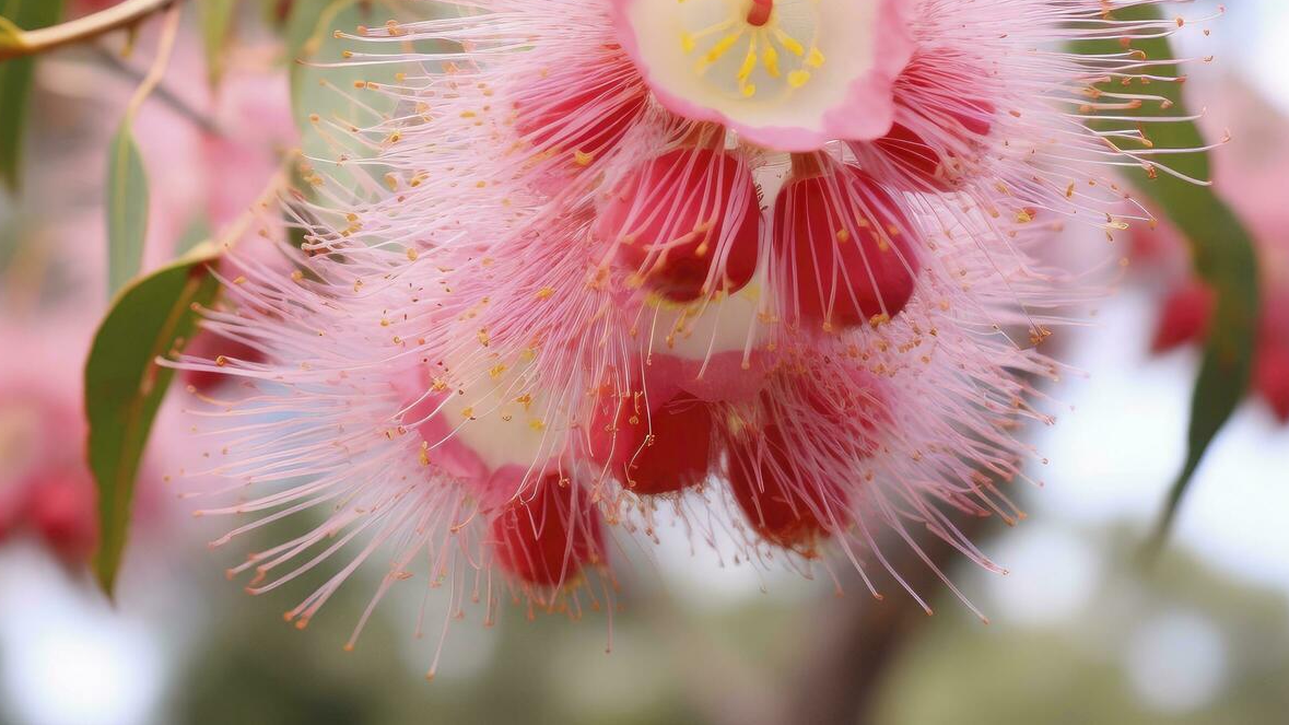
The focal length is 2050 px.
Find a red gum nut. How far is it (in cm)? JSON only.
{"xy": [841, 246], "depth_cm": 13.9}
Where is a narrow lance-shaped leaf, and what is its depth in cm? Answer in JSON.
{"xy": [1191, 219], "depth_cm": 19.6}
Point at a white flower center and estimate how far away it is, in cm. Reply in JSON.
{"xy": [769, 7], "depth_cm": 14.6}
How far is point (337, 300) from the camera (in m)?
0.161
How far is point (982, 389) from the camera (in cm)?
15.8
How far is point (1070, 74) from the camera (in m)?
0.147
